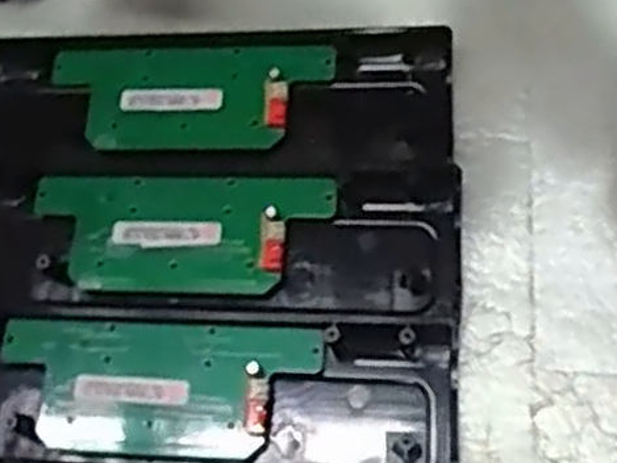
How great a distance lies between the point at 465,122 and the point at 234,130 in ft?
0.349

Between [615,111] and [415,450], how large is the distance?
0.174 m

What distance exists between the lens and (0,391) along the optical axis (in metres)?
0.405

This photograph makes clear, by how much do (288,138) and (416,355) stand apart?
11.6 cm

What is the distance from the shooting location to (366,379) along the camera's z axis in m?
0.388

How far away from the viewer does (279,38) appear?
0.442 meters

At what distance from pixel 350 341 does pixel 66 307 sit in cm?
12.6

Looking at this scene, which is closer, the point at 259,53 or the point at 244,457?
the point at 244,457

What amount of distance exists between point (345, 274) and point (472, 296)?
5.5 cm

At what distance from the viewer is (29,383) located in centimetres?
40.6

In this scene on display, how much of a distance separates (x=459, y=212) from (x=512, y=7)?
0.359 feet

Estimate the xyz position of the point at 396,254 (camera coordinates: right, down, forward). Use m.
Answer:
(0.038, 0.010, 0.409)

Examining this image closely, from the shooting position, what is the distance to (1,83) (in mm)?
460

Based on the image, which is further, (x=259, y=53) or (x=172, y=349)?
(x=259, y=53)

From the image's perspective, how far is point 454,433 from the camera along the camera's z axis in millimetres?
377

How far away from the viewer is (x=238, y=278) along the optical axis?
406mm

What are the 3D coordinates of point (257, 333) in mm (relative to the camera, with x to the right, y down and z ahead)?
(-22, 43, 396)

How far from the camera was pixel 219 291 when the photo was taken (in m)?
0.406

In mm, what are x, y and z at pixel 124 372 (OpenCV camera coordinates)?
(-78, 60, 397)

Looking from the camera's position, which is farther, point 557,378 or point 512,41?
point 512,41

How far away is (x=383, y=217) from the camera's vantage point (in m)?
0.413
